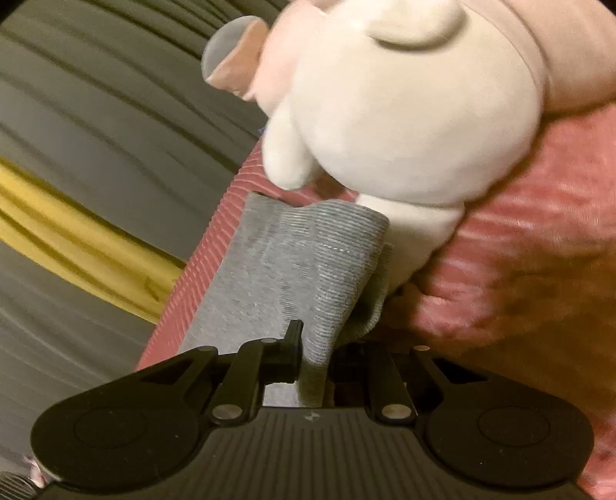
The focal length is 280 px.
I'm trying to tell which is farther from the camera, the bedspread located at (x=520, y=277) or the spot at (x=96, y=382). That's the spot at (x=96, y=382).
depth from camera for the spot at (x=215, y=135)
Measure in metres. 1.064m or so.
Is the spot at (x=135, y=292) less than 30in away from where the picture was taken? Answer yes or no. no
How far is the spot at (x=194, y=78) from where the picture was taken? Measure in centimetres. 92.9cm or so.
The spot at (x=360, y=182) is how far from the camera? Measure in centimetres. The spot at (x=360, y=182) sits about 14.0cm away.
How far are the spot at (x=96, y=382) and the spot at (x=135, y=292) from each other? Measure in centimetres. My estimate is 56.3cm.
